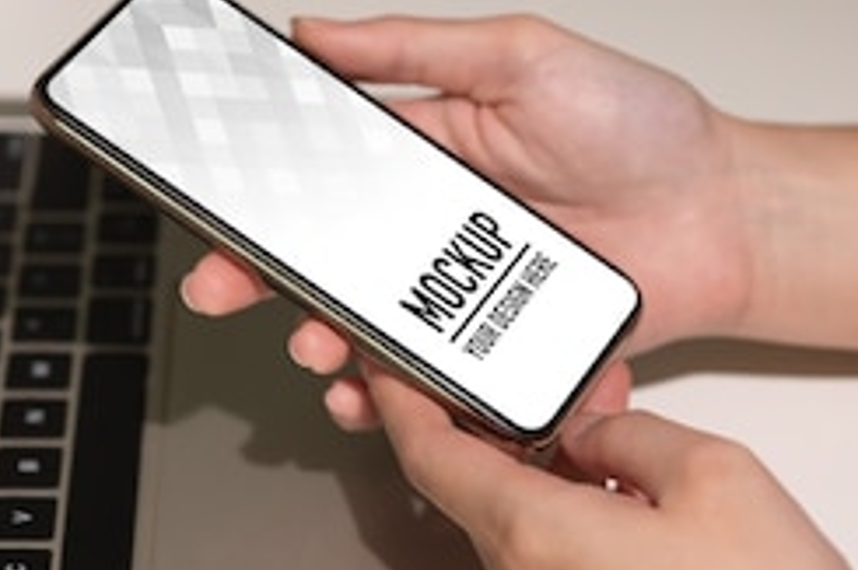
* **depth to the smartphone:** 756 mm
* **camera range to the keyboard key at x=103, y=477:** 776 mm
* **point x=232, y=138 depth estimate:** 762 mm
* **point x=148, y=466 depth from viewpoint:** 781 mm
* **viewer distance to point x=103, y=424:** 788 mm
